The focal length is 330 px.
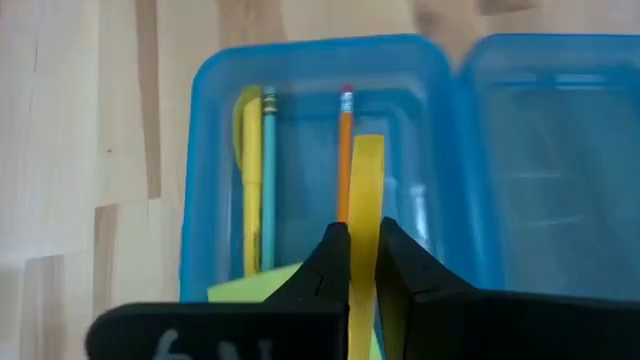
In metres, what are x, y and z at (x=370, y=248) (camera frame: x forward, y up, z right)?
(0.092, -0.019, 0.014)

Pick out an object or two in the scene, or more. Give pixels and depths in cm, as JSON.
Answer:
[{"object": "yellow pencil", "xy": [365, 216], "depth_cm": 9.7}, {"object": "light-blue stick", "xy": [269, 180], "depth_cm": 19.1}, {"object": "orange pencil", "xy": [344, 150], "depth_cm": 19.3}]

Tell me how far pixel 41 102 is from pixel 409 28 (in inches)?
10.13

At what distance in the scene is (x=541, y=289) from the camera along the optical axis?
0.173 meters

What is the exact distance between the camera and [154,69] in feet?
0.727

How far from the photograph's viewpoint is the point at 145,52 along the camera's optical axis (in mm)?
225

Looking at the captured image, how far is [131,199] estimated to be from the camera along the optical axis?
0.201 metres

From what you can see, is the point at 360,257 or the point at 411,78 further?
the point at 411,78

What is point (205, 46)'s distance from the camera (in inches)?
8.77

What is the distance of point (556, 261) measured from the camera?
0.176 metres

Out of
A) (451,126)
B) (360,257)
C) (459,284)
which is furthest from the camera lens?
(451,126)

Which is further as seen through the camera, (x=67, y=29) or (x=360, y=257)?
(x=67, y=29)

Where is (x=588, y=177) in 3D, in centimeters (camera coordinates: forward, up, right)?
(18.5, 0.3, 15.4)

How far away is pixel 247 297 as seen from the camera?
162 millimetres

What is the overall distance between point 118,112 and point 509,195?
253 millimetres

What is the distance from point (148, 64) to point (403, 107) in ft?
0.577

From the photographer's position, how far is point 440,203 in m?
0.186

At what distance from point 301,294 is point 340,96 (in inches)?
6.34
